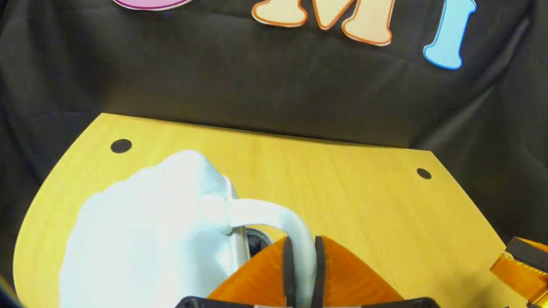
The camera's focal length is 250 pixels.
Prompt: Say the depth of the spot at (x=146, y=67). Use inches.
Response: About 19.8 inches

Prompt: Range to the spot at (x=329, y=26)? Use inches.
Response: About 18.3 inches

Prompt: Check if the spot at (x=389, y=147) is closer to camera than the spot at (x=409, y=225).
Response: No

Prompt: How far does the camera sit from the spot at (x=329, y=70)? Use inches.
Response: About 21.5 inches

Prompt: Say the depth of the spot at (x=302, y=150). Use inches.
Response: About 27.6 inches

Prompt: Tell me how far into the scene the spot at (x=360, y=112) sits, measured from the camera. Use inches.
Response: About 25.5 inches

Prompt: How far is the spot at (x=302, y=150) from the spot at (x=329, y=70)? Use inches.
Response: About 10.6 inches

